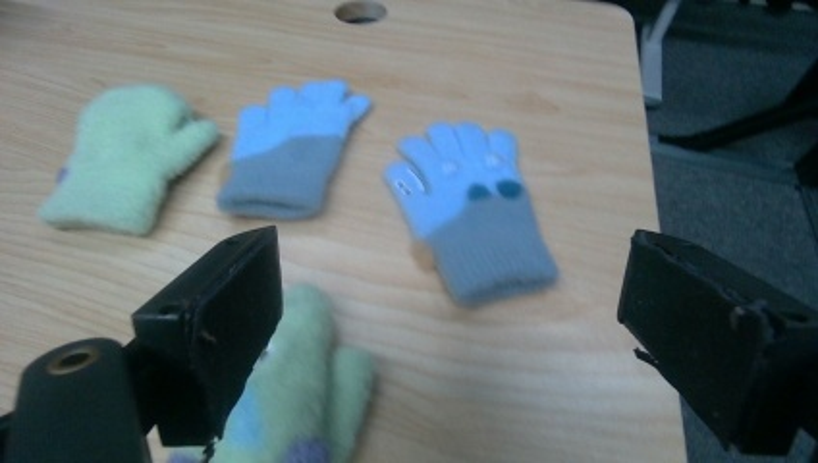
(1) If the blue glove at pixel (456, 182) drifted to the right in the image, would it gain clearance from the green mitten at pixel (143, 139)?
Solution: yes
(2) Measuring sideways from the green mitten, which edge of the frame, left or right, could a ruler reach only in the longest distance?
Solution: right
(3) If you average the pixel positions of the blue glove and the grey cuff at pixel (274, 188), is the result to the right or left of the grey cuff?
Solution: right
